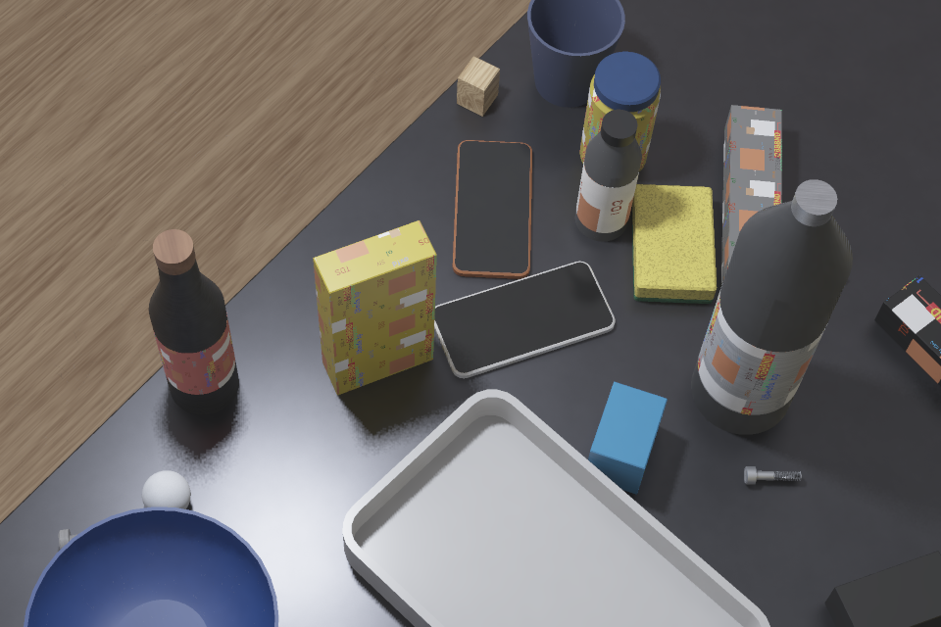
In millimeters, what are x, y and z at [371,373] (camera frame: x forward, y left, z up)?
(1474, 85, -52)

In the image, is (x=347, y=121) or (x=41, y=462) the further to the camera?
(x=347, y=121)

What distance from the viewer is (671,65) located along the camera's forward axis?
1666mm

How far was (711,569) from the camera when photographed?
1.378 m

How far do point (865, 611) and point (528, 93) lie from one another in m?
0.587

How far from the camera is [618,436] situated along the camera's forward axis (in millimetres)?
1413

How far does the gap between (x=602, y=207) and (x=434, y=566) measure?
1.155 feet

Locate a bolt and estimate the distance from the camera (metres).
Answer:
(768, 475), 1.449 metres

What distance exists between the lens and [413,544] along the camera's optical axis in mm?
1417

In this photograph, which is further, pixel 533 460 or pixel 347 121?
pixel 347 121

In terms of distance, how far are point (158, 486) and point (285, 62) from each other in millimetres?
1360

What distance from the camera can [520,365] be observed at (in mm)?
1503

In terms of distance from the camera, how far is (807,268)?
1.258 metres

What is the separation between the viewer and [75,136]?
8.427 feet

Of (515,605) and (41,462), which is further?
(41,462)

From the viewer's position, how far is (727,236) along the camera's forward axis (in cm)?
153.4

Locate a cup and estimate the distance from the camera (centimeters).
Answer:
[571, 35], 164.2 centimeters

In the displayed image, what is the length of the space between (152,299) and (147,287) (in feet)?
3.670

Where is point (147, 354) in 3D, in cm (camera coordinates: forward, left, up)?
(239.8, 45.1, -5.7)
